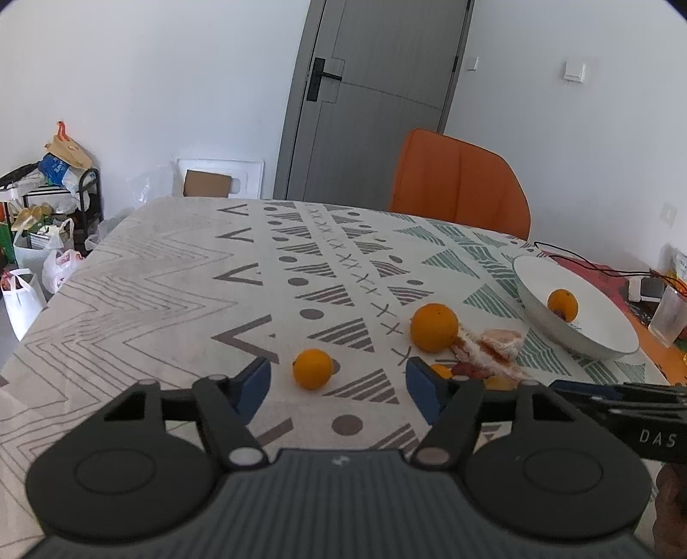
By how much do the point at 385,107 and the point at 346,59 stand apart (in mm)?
336

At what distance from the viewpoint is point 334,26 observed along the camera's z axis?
117.9 cm

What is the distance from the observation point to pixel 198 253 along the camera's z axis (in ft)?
0.96

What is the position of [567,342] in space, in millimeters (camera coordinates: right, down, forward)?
(232, 56, 263)

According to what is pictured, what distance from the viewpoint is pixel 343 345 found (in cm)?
22.4

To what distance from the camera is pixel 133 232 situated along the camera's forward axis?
30.3 centimetres

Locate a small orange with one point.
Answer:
(312, 369)

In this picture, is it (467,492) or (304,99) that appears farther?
(304,99)

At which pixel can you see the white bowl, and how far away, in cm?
[554, 327], 27.0 cm

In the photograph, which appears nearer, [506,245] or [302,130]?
[506,245]

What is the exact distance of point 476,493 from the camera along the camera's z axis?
46 millimetres

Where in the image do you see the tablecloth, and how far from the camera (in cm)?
(142, 301), 21.4 cm

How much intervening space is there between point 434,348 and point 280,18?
1.64 metres

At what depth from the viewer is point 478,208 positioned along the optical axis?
2.718 feet

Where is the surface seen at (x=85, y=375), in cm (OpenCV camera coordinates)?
(-15.7, 5.4, 14.4)

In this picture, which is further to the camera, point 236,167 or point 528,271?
point 236,167

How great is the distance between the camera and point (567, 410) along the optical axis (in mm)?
68

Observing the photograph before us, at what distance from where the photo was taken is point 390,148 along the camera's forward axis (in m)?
1.62

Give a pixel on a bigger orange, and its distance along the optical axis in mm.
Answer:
(434, 328), 230 mm

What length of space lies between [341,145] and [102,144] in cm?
128.9

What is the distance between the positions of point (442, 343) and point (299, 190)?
153.4cm
